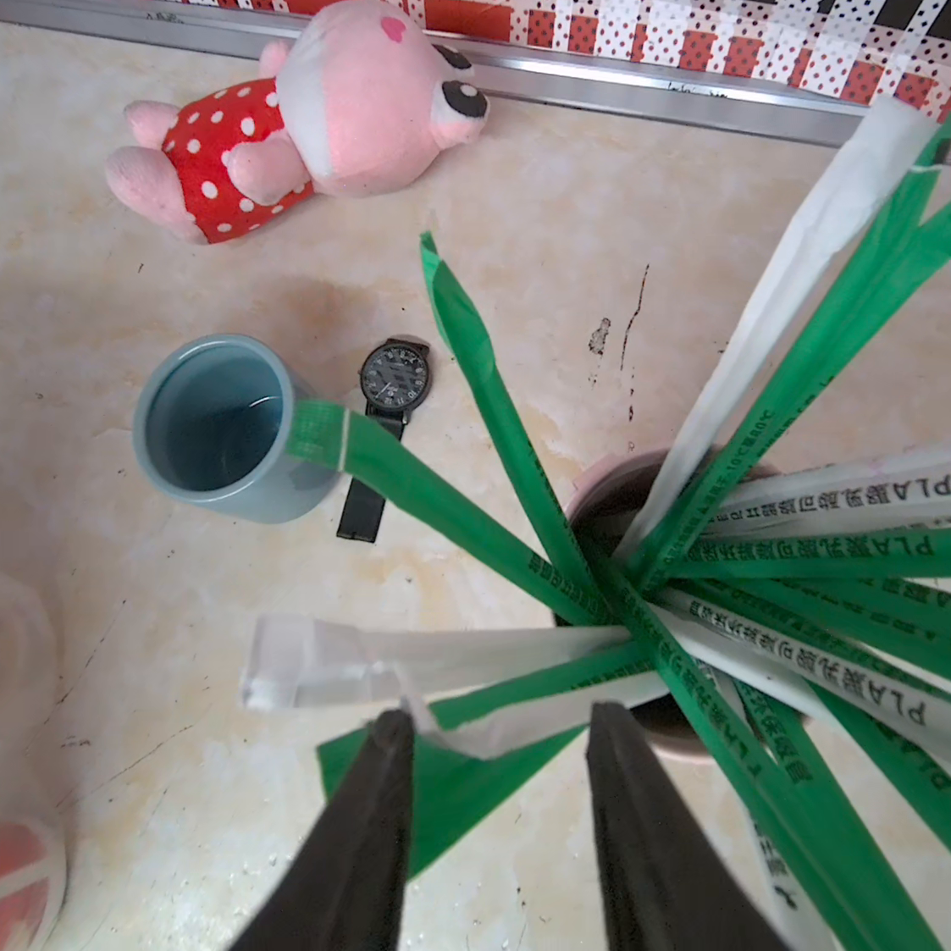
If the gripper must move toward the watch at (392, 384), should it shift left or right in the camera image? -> Left.
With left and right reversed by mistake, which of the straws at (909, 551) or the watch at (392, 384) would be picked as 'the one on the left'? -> The straws.
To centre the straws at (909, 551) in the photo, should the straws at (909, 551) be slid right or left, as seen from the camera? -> Left.
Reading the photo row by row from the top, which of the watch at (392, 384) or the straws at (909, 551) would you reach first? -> The watch.
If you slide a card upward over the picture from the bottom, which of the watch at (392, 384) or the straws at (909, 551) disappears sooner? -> The straws.
